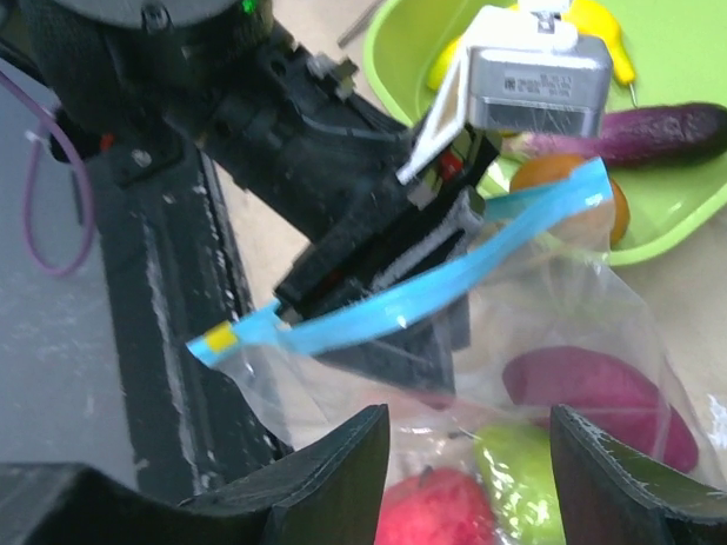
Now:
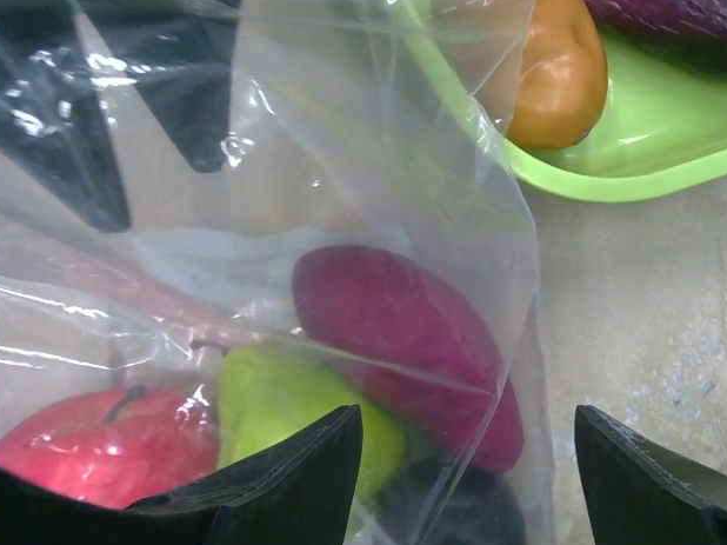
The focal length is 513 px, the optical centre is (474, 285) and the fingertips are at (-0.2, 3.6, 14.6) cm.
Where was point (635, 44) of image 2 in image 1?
[635, 169]
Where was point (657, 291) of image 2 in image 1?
[724, 306]
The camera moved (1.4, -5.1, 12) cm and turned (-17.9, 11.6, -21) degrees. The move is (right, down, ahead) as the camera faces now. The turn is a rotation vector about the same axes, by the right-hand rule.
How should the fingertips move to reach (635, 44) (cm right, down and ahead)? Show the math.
Match in image 1: (635, 169)
Lens distortion: small
With the camera's turn undone = (635, 169) rotated by (17.9, -11.6, 21) degrees = (601, 50)
Parallax in x = 601 − 635 = -34 px
Pixels from centre = 601 − 474 = 127 px
Depth = (focal length × move right − pixels from centre × move ahead) / parallax = (513 × 1.4 − 127 × 12) / (-34) = (718.2 − 1524) / (-34) = -805.8 / (-34) = 23.7 cm
Right of the camera = (x − centre x) × depth / focal length = (635 − 474) × 23.7 / 513 = 7.4 cm
Down from the camera = (y − centre y) × depth / focal length = (44 − 285) × 23.7 / 513 = -11.1 cm
From the fingertips = (right, down, depth) − fingertips = (7.4, -11.1, 23.7) − (-0.2, 3.6, 14.6) = (7.6, -14.7, 9.1) cm
Between the fingers? no
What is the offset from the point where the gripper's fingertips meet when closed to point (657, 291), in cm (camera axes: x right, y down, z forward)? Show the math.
Match in image 1: (724, 306)
Lens distortion: small
With the camera's turn undone = (724, 306) rotated by (17.9, -11.6, 21) degrees = (615, 216)
Parallax in y = 216 − 291 = -75 px
Pixels from centre = 216 − 285 = -69 px
Depth = (focal length × move down − pixels from centre × move ahead) / parallax = (513 × (-5.1) − (-69) × 12) / (-75) = (-2616.3 − (-828)) / (-75) = -1788.3 / (-75) = 23.8 cm
Right of the camera = (x − centre x) × depth / focal length = (657 − 474) × 23.8 / 513 = 8.5 cm
Down from the camera = (y − centre y) × depth / focal length = (291 − 285) × 23.8 / 513 = 0.3 cm
From the fingertips = (right, down, depth) − fingertips = (8.5, 0.3, 23.8) − (-0.2, 3.6, 14.6) = (8.7, -3.3, 9.2) cm
Between the fingers? no
